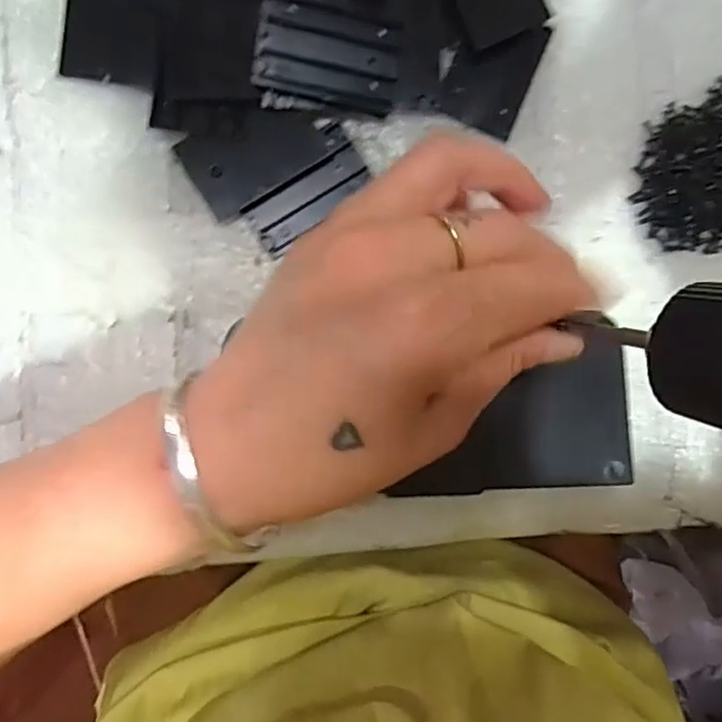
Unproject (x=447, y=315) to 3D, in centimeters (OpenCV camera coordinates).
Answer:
(2.0, -1.0, 14.3)

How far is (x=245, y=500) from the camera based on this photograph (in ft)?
0.543

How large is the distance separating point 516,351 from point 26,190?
0.205 m

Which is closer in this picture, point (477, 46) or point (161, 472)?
point (161, 472)

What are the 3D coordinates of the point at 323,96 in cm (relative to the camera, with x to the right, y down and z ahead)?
(-1.5, -10.5, 24.7)

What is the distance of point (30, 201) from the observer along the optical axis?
0.256m

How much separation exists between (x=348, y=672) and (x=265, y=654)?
0.060 metres

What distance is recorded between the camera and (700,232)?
0.269 meters

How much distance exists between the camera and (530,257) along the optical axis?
170mm

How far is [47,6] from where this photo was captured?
25.3 cm

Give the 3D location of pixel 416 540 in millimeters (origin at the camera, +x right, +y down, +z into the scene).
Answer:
(24, 77, 272)

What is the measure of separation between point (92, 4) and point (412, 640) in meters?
0.281

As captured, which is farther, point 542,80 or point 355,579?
point 355,579

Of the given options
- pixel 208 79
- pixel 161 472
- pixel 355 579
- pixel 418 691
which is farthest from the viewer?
pixel 355 579

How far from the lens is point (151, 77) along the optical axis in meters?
0.250

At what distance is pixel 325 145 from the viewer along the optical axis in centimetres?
25.4

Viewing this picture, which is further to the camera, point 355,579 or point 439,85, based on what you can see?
point 355,579

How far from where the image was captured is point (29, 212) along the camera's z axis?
0.256 metres

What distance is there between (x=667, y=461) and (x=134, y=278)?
0.242 metres

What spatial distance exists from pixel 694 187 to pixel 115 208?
0.813 feet

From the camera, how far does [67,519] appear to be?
0.169 metres

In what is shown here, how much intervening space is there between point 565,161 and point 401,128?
74 mm

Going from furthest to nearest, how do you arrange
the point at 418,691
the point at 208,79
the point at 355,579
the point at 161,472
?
the point at 355,579, the point at 208,79, the point at 418,691, the point at 161,472
